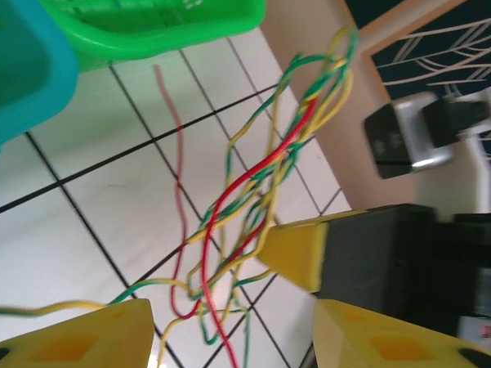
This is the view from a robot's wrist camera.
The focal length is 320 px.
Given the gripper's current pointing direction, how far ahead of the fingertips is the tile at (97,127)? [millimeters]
approximately 207 millimeters
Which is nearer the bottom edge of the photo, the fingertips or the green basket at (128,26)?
the fingertips
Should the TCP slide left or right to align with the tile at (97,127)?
left
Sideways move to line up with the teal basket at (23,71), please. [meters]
left by 0.108 meters
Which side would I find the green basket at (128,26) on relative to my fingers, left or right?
left
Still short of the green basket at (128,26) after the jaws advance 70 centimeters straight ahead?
no
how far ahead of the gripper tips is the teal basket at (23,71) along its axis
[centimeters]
approximately 10.8 centimeters
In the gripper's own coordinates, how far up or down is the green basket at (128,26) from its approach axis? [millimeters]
up by 82 millimeters
